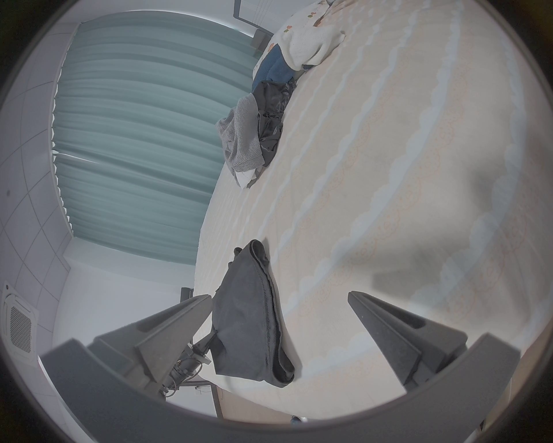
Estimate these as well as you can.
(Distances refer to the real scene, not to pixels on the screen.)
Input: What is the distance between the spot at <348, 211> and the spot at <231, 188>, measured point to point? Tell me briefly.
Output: 57.7 cm
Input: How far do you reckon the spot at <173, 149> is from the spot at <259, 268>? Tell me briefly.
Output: About 165.5 cm.
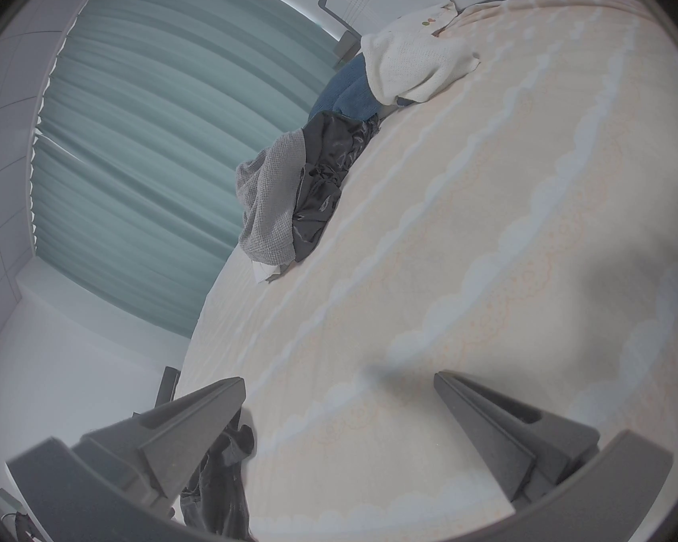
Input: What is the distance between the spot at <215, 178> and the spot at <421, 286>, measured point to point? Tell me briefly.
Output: 161.3 cm
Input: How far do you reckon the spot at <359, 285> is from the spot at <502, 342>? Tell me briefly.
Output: About 10.6 cm.
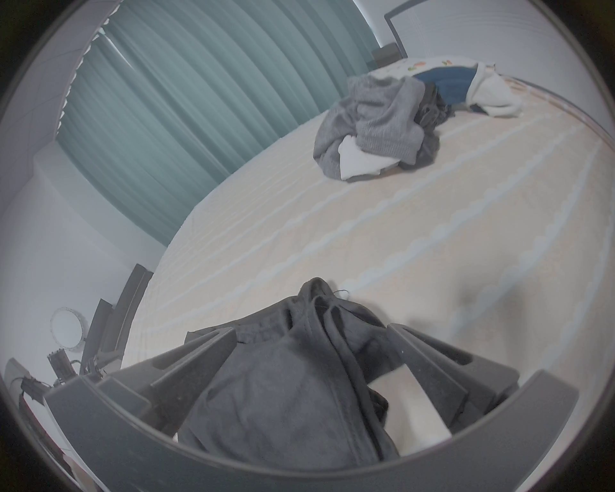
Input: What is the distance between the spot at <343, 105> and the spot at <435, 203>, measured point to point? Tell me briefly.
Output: 25.8 cm
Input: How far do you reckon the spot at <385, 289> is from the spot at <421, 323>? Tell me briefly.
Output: About 4.3 cm.
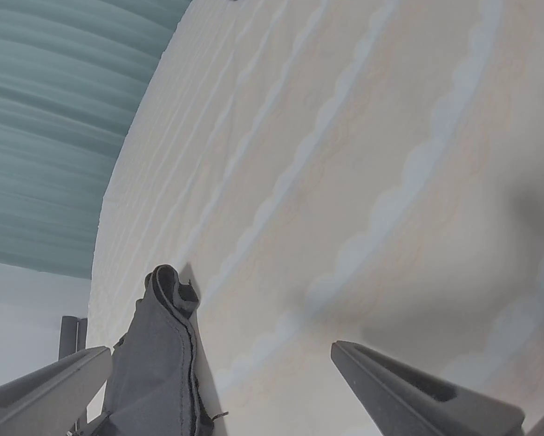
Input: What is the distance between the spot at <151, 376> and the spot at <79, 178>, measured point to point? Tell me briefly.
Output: 179.2 cm
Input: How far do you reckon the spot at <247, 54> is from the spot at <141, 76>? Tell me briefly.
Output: About 136.7 cm.
